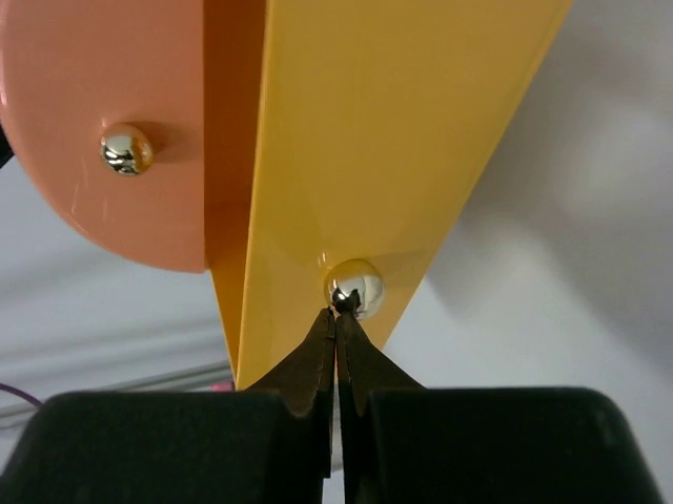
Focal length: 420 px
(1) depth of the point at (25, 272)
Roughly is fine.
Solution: About 596 mm.
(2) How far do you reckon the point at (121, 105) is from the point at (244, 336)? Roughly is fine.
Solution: About 110 mm.
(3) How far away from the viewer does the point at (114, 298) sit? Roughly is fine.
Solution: About 690 mm.
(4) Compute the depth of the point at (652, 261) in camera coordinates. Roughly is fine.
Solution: About 183 mm.
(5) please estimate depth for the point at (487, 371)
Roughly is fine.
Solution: About 291 mm.
